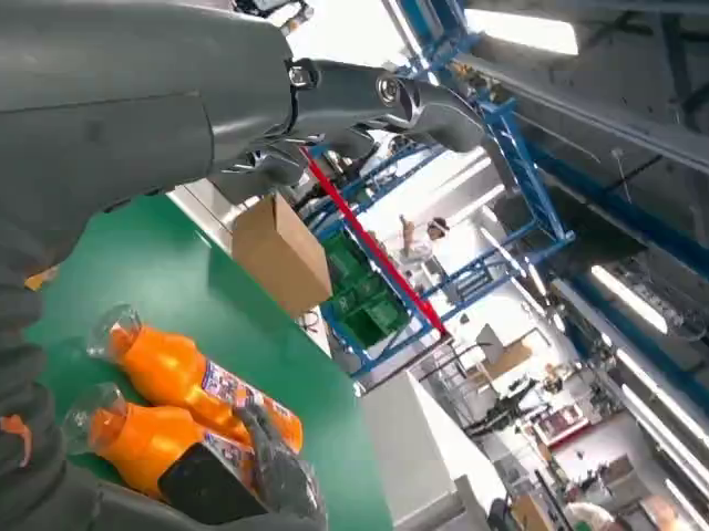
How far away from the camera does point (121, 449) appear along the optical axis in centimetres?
41.0

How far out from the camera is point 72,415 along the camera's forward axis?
1.380 ft

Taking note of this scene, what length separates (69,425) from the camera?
414mm

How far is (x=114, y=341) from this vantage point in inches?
19.51

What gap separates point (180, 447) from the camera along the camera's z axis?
429mm

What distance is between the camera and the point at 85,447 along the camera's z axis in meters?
0.41
